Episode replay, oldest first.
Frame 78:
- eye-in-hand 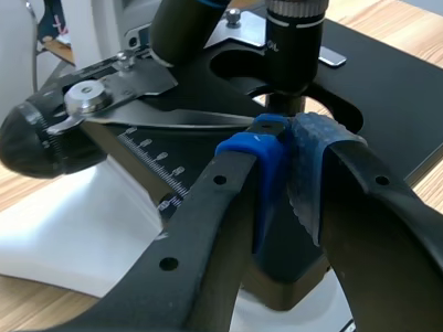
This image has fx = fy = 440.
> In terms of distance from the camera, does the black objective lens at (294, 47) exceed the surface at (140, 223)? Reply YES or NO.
NO
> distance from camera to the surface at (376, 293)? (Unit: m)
0.090 m
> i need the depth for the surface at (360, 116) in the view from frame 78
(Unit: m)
0.171 m
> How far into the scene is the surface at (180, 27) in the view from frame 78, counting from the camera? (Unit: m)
0.162 m
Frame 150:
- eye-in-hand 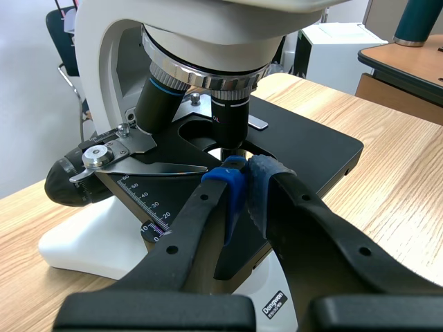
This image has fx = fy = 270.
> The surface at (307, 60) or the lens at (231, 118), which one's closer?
the lens at (231, 118)
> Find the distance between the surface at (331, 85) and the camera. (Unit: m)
1.702 m
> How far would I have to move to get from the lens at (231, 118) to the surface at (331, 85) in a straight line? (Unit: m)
1.764 m
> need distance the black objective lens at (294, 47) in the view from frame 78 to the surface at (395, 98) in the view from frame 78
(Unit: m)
0.052 m
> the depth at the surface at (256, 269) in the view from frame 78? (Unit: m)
0.128 m
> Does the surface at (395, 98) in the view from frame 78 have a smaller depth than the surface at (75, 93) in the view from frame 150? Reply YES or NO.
YES
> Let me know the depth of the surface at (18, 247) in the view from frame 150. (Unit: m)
0.337 m
